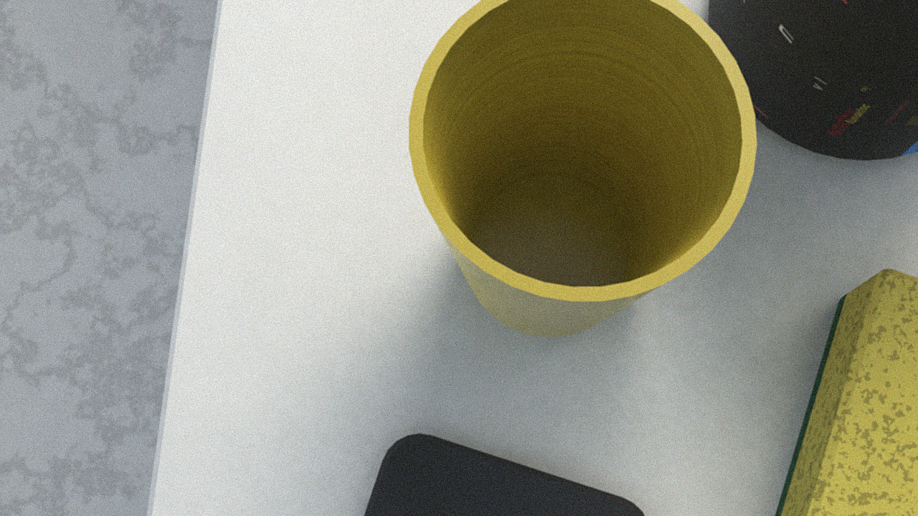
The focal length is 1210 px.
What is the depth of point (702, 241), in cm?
24.6
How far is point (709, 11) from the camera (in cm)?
36.4
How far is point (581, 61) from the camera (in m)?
0.291
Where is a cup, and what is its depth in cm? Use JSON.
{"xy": [579, 153], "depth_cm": 33.8}
